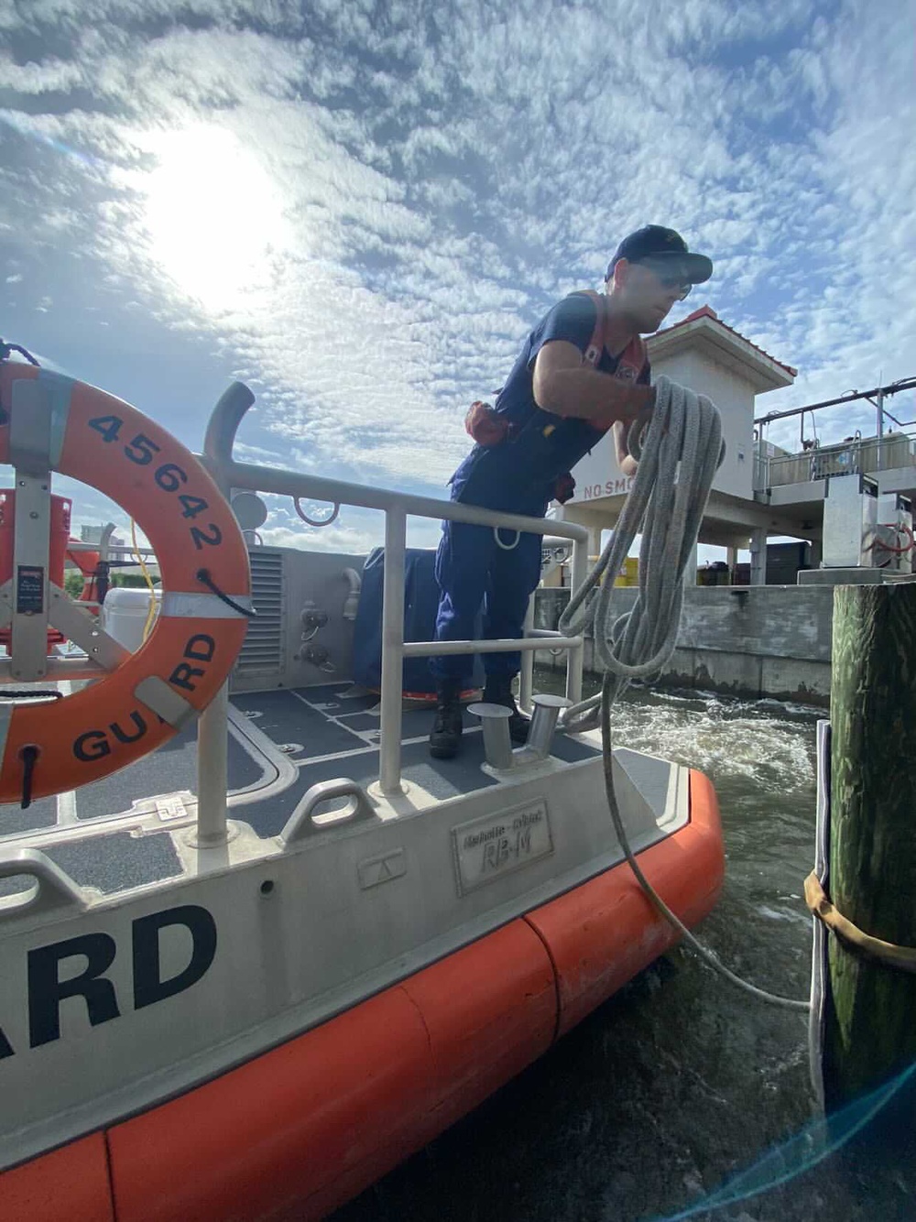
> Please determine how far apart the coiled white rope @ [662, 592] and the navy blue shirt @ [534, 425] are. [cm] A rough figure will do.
66 centimeters.
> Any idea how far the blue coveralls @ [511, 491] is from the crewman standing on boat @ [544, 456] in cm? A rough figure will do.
15 centimeters.
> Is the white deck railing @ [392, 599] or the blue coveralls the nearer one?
The white deck railing.
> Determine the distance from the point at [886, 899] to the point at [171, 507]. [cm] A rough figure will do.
178 centimeters.
